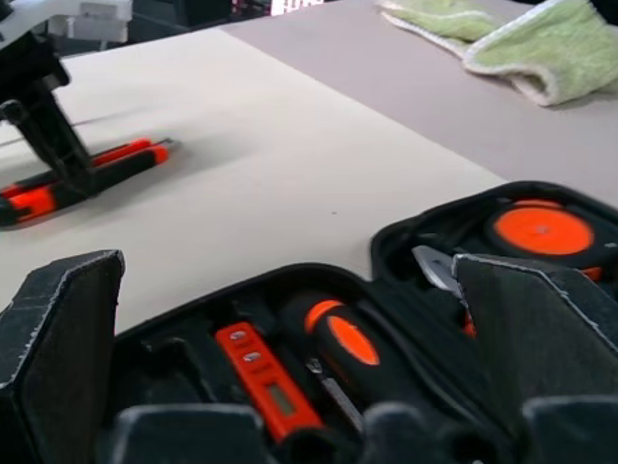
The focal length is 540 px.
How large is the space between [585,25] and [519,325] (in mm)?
548

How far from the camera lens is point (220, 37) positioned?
648mm

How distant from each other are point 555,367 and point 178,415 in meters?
0.051

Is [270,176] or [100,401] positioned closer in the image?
[100,401]

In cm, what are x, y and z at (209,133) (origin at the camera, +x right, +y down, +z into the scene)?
(-8.0, -8.0, 43.4)

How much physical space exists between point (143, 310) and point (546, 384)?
0.232 metres

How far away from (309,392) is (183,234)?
146 millimetres

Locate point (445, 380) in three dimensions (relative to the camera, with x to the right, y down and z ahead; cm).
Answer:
(5.3, 5.8, 21.5)

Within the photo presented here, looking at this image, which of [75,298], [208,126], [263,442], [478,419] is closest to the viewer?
[263,442]

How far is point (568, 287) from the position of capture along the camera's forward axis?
7.6 centimetres

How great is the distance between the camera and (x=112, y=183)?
365 millimetres

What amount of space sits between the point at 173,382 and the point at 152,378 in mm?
10

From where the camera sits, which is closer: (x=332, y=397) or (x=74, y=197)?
(x=332, y=397)

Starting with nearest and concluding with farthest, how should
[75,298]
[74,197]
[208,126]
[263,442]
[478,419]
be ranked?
[263,442] < [75,298] < [478,419] < [74,197] < [208,126]

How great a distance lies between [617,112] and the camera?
0.466 meters

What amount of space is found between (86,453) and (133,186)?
31.8cm

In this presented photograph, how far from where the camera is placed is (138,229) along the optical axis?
1.078ft

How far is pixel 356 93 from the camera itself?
1.658 feet

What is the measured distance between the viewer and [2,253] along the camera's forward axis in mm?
308

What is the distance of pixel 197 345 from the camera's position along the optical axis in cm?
22.6

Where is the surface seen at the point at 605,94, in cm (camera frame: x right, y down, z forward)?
(25.4, -11.8, 49.5)

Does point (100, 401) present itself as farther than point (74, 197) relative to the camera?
No

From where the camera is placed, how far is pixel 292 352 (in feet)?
0.768
